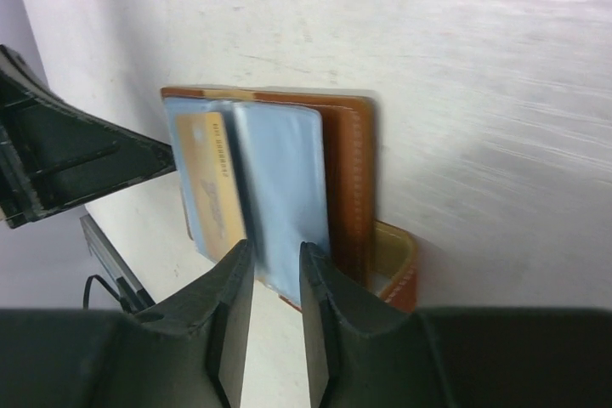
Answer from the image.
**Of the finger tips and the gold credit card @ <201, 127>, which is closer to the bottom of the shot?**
The finger tips

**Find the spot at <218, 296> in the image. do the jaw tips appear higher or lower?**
Higher

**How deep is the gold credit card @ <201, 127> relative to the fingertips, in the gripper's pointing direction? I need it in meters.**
0.061 m

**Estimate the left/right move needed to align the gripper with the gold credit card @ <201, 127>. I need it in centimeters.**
Left 3.6 cm

